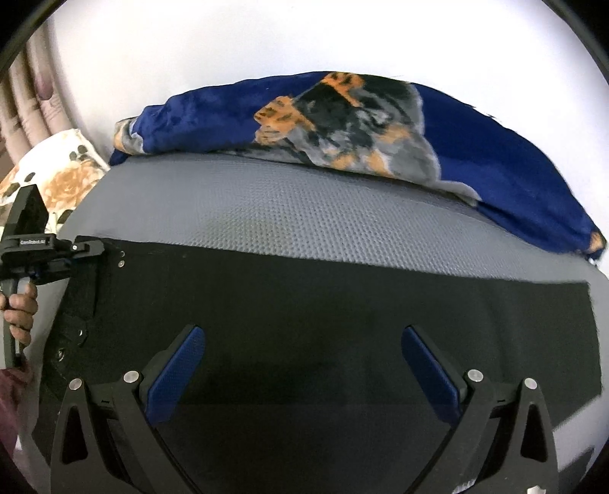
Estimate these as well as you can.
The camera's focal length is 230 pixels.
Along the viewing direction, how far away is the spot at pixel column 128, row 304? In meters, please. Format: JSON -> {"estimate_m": 0.186}
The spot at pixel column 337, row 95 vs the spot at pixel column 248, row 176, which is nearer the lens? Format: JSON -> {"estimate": "spot at pixel column 337, row 95"}
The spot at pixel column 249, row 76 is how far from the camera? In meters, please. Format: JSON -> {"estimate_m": 0.277}
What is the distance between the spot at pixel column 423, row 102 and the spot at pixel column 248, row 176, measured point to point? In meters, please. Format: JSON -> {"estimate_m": 0.229}
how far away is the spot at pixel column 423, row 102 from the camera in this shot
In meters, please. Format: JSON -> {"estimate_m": 0.184}
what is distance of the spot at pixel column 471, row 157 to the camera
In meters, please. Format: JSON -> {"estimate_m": 0.185}
